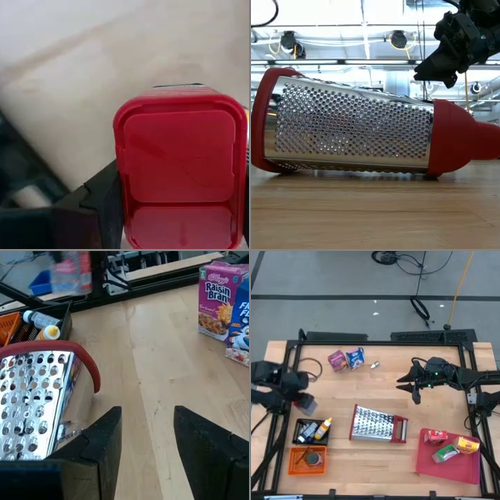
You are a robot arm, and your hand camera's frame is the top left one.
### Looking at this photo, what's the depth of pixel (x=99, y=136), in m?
0.249 meters.

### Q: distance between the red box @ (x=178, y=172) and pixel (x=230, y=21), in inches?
8.4 inches.

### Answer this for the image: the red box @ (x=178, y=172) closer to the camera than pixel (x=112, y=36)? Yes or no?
Yes.

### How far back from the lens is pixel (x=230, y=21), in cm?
22.3 centimeters.

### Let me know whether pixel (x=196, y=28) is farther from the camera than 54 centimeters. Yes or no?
No.

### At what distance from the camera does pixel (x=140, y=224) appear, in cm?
8.6 centimeters.

